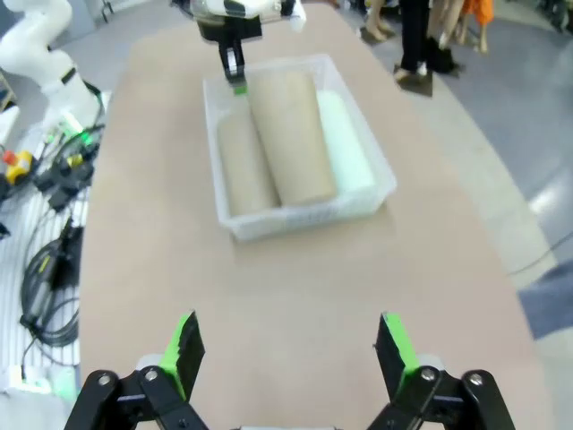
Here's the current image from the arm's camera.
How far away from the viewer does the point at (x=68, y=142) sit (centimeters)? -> 71.5 cm
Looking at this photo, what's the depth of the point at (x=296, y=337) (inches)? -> 14.1 in
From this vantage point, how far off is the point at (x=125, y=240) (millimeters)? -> 435 mm
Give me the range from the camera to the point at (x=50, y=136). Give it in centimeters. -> 70.7 cm
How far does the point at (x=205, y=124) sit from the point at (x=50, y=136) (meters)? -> 0.542 m
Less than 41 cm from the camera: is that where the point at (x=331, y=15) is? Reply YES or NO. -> NO
